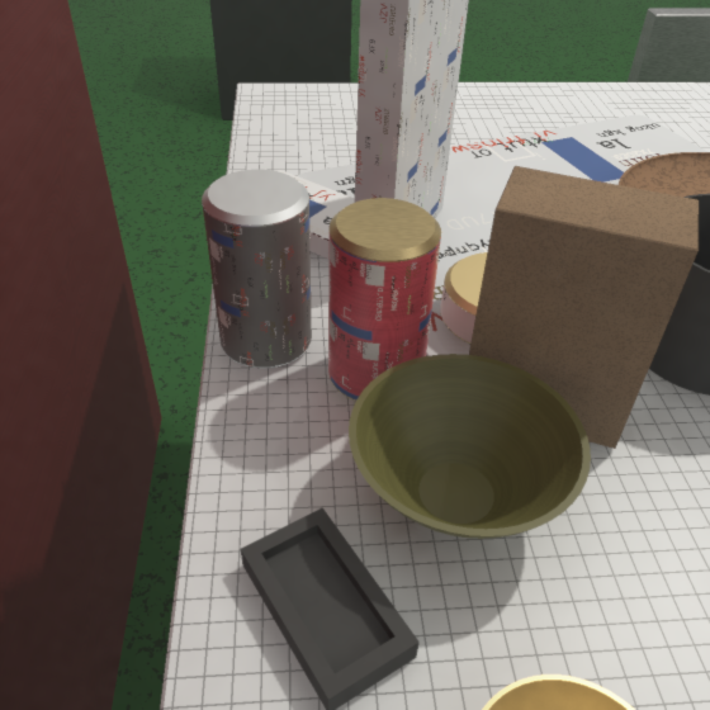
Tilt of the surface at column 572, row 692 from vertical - 16 degrees
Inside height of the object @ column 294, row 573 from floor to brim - 8 millimetres
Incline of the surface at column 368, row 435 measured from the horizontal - 57 degrees
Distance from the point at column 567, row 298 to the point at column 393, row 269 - 97 millimetres
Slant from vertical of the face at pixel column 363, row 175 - 0 degrees
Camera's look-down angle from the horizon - 42 degrees
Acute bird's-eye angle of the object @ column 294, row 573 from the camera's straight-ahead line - 34 degrees
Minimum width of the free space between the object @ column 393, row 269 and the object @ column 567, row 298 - 29 millimetres
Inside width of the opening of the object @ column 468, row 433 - 121 millimetres
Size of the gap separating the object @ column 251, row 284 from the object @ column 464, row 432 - 86 millimetres
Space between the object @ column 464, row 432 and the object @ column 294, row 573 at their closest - 31 millimetres
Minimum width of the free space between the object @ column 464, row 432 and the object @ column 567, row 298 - 5 millimetres
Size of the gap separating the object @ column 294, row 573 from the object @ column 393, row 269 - 95 millimetres
